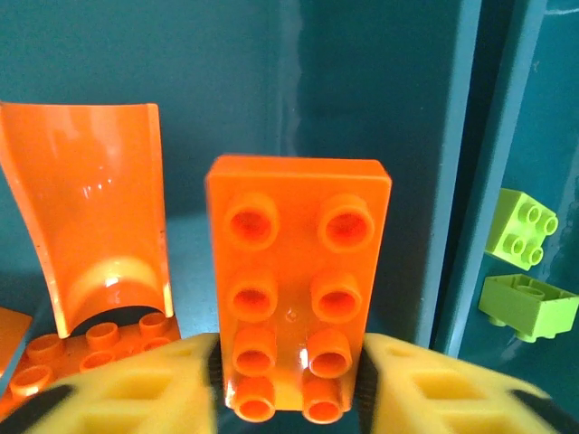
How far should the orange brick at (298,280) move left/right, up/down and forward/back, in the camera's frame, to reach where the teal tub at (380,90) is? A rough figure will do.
0.02 metres right; 0.05 metres up; 0.03 metres forward
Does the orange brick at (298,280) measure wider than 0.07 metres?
no
